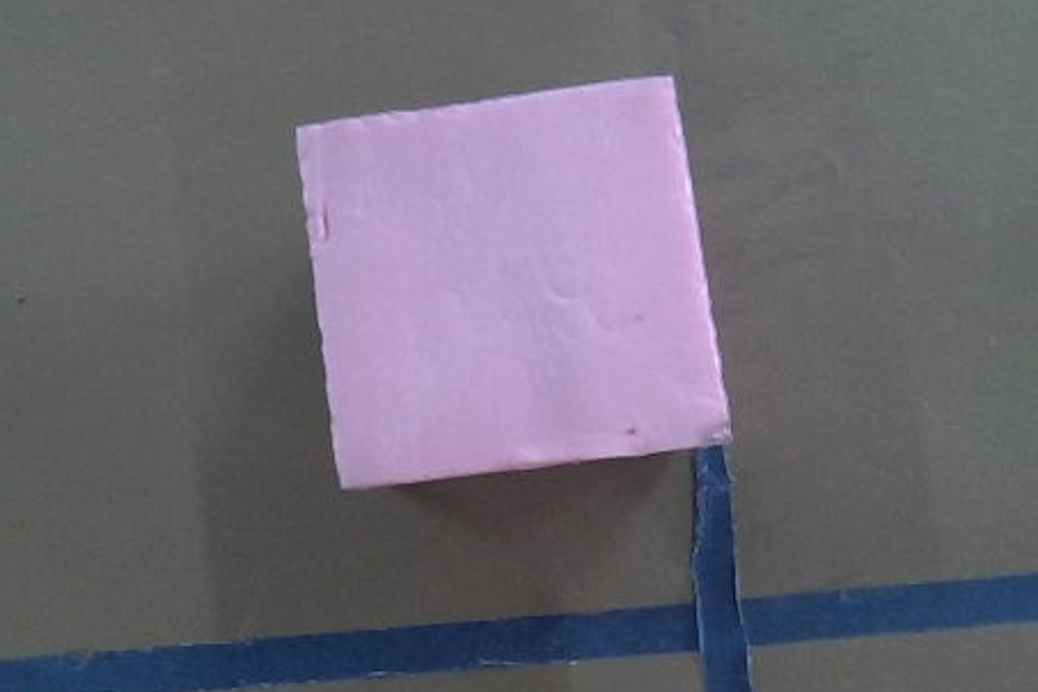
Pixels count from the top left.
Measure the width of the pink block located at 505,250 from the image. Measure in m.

0.061 metres

